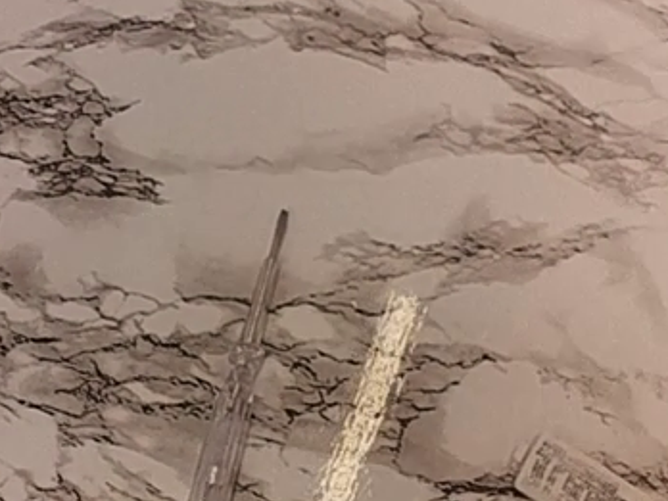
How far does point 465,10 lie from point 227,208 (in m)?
0.162

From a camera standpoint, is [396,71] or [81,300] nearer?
[81,300]

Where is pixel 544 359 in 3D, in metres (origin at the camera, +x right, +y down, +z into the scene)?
(0.082, 0.042, 0.246)

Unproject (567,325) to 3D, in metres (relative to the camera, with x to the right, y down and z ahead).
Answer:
(0.093, 0.030, 0.252)

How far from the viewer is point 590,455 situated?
230mm

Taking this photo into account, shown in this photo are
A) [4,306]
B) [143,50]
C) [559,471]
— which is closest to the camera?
[559,471]

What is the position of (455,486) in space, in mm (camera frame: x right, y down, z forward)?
(45, 85, 227)

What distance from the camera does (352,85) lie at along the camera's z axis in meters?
0.301

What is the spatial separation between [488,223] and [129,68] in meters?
0.187

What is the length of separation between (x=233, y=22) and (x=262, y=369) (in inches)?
7.01

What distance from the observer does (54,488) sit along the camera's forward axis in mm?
225

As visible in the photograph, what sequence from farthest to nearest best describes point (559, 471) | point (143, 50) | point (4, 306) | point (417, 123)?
point (143, 50) → point (417, 123) → point (4, 306) → point (559, 471)

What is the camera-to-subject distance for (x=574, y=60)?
0.308 m

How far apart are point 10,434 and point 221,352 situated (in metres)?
0.092

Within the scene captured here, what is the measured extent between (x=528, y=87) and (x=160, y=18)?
0.623ft

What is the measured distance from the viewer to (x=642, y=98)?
0.298m

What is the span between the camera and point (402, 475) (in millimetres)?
229

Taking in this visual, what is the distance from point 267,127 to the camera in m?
0.292

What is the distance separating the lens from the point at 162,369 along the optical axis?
246 mm

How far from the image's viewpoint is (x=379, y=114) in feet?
0.964

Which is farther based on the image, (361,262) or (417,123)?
(417,123)

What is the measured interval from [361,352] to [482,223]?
0.244ft
